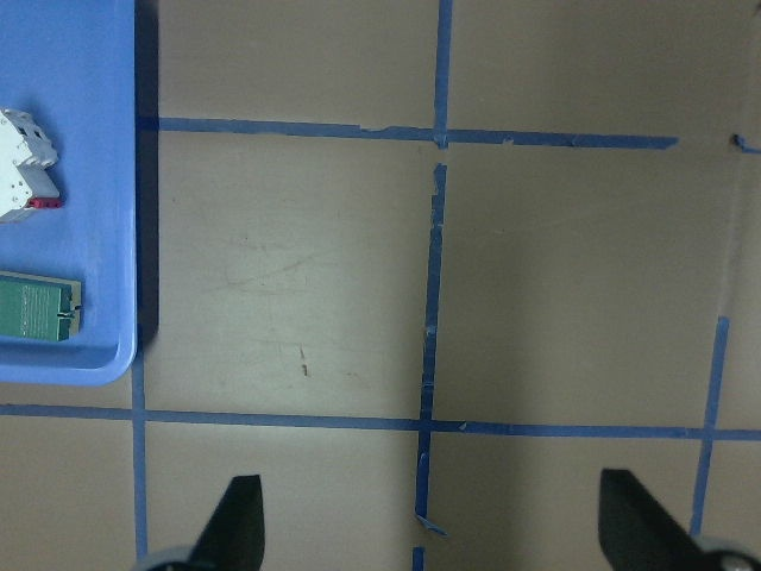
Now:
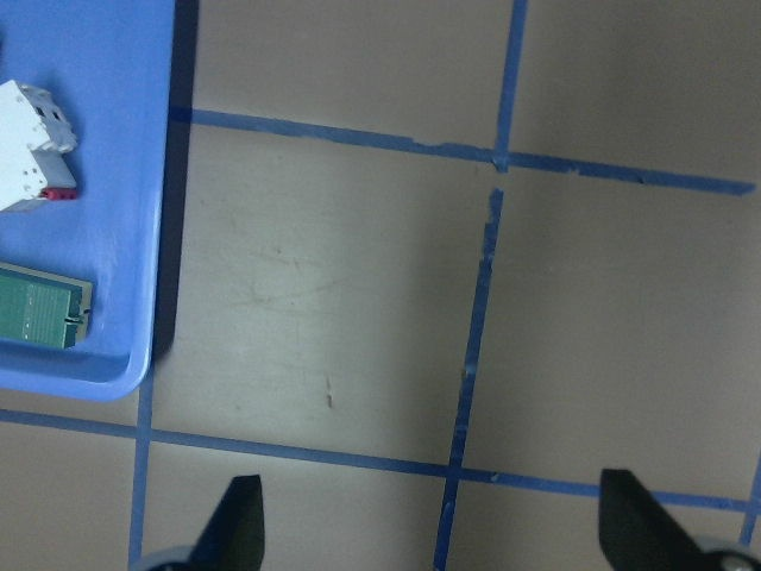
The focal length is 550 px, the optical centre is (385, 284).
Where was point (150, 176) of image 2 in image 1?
[124, 179]
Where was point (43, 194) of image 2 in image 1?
[30, 204]
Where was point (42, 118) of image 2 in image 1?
[24, 137]
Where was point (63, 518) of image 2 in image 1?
[74, 499]
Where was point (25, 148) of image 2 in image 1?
[11, 164]
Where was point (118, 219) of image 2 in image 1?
[99, 221]
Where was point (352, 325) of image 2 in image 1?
[319, 299]
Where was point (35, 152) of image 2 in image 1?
[20, 167]
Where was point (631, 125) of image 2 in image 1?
[554, 95]
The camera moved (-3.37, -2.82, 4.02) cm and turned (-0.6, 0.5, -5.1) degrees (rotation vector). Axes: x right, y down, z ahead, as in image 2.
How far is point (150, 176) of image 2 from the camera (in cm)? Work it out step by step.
In image 1: (124, 179)
Lens distortion: small
With the camera's turn undone = (124, 179) rotated by (0.6, -0.5, 5.1) degrees = (128, 149)
Disparity in y = 149 - 176 = -27 px
Pixels from centre = 149 - 284 = -135 px
Depth = (focal length · move down - pixels from centre · move ahead) / disparity = (550 · (-2.82) - (-135) · 4.02) / (-27) = (-1551 - (-542.7)) / (-27) = -1008.3 / (-27) = 37.3 cm
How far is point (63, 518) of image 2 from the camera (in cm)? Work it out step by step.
In image 1: (74, 499)
Lens distortion: small
With the camera's turn undone = (74, 499) rotated by (0.6, -0.5, 5.1) degrees = (51, 465)
Disparity in y = 465 - 518 = -53 px
Pixels from centre = 465 - 284 = 181 px
Depth = (focal length · move down - pixels from centre · move ahead) / disparity = (550 · (-2.82) - 181 · 4.02) / (-53) = (-1551 - 727.62) / (-53) = -2278.62 / (-53) = 43.0 cm
